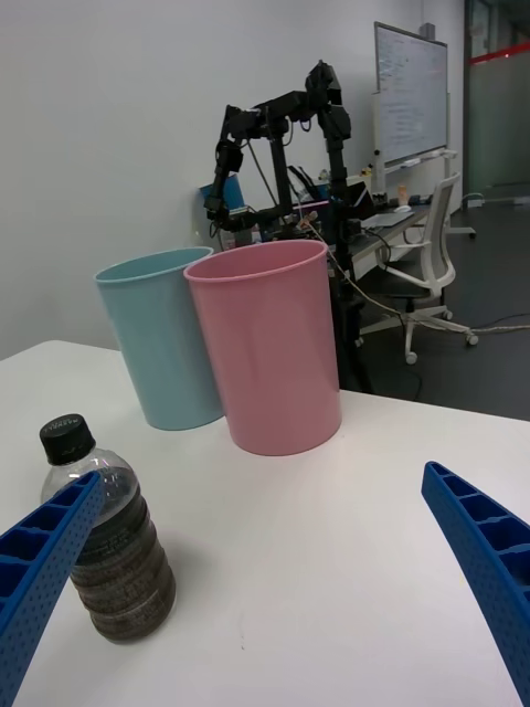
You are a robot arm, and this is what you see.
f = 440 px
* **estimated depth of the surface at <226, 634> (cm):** 32.8
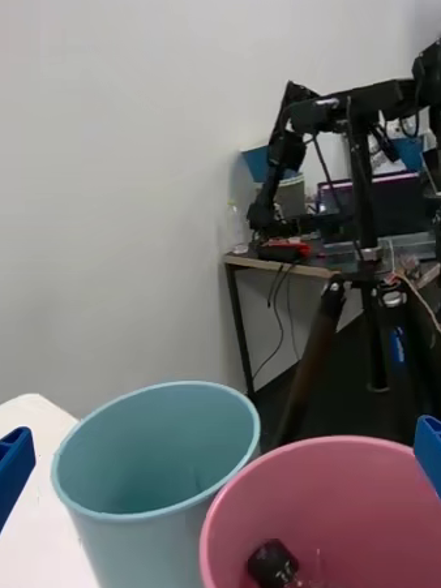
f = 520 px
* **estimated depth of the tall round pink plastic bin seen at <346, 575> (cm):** 38.3
